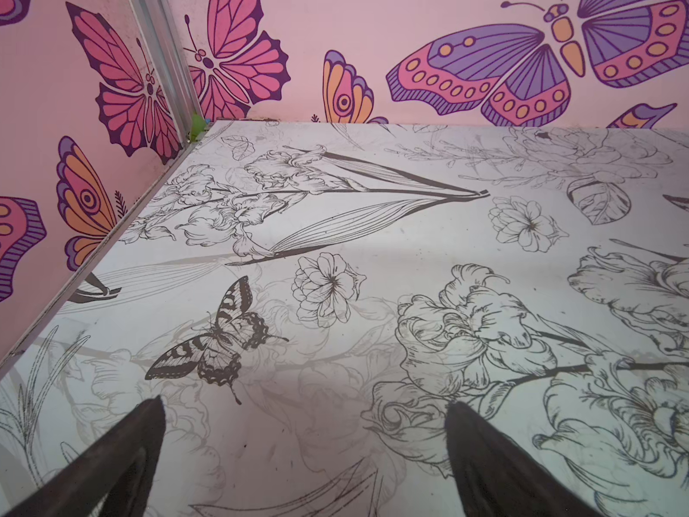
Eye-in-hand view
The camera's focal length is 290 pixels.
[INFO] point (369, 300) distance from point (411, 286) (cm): 3.4
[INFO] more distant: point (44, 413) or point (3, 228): point (3, 228)
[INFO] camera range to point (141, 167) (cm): 35.6
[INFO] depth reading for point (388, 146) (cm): 35.2
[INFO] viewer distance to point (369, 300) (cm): 21.4
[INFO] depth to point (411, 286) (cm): 22.4
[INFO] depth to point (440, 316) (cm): 21.0
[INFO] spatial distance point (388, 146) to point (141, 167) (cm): 32.5
